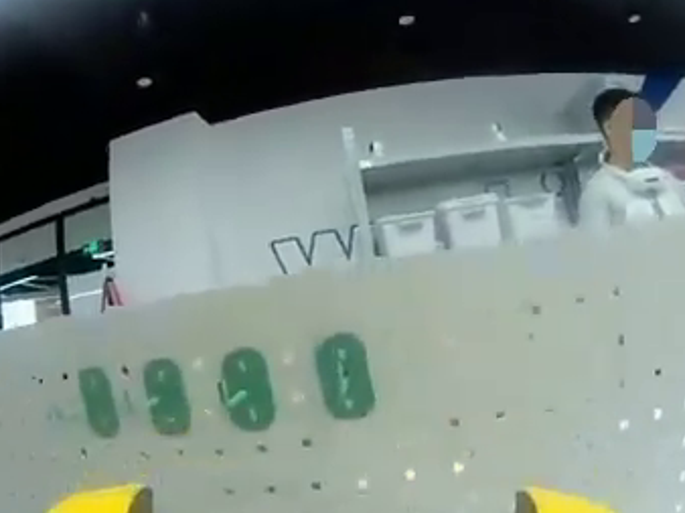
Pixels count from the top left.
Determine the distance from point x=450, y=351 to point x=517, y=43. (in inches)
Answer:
121 inches
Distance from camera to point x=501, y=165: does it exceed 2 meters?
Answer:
yes
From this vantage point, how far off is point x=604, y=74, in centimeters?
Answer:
284 centimeters
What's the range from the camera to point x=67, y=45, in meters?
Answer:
1.86 meters
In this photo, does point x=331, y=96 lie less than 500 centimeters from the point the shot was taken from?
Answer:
yes
